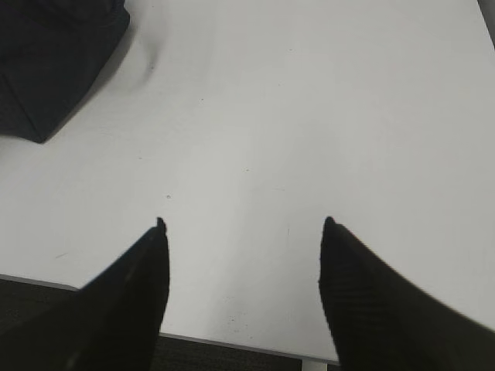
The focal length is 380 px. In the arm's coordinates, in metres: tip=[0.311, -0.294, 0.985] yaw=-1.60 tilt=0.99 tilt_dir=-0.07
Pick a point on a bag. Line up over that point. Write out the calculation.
Bag: at (57, 42)
Where the gripper would land: (227, 350)
Offset right in the picture ~ -0.174 m
Offset up in the picture ~ 0.275 m
Picture right, in the arm's axes = (cos(yaw), sin(yaw)) = (cos(-1.60), sin(-1.60)) = (-0.029, -1.000)
Picture up, in the arm's axes = (-sin(yaw), cos(yaw)) = (1.000, -0.029)
Move = offset right * picture right + offset up * picture up = -0.174 * (-0.029, -1.000) + 0.275 * (1.000, -0.029) = (0.280, 0.166) m
New position = tip + move = (0.311, -0.294) + (0.280, 0.166) = (0.591, -0.128) m
Length of the move = sqrt(0.280**2 + 0.166**2) = 0.326 m
Lined up before moving (within 0.02 m)? 0.326 >= 0.02, so no
